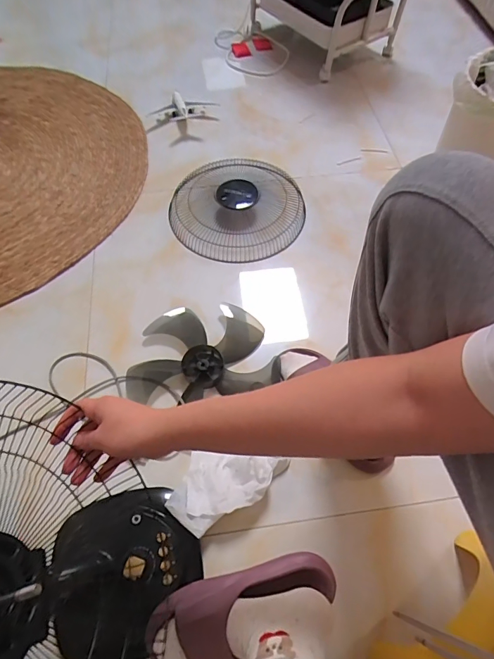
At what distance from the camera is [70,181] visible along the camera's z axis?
988 mm

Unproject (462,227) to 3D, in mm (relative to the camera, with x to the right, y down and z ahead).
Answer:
(161, -76, 290)

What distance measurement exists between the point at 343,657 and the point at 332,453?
1.329ft

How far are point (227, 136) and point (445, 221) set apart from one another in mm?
929

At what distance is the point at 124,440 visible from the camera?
369mm

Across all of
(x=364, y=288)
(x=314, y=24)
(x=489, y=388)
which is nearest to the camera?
(x=489, y=388)

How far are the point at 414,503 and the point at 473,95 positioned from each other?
74.9 cm

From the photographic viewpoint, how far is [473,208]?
0.286 metres

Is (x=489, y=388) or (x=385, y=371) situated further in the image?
(x=385, y=371)

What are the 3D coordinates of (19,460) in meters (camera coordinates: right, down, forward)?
(-0.218, 0.125, 0.372)

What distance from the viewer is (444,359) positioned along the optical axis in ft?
0.983

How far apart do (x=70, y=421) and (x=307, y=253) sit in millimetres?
612

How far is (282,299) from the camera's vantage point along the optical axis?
32.88 inches

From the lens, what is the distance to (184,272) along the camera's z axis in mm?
854

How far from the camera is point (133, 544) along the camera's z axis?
0.560 metres

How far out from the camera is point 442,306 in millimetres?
314

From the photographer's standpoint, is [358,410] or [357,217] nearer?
[358,410]

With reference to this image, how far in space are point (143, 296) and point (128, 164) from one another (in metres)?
0.411

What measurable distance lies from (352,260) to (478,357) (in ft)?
2.069

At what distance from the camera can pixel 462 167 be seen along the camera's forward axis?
11.78 inches

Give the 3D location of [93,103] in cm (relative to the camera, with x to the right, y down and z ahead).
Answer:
(-45.8, -67.7, 116.5)

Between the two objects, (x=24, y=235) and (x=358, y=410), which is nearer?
(x=358, y=410)

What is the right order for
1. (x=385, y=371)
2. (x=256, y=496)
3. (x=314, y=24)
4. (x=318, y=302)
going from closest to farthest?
(x=385, y=371) → (x=256, y=496) → (x=318, y=302) → (x=314, y=24)
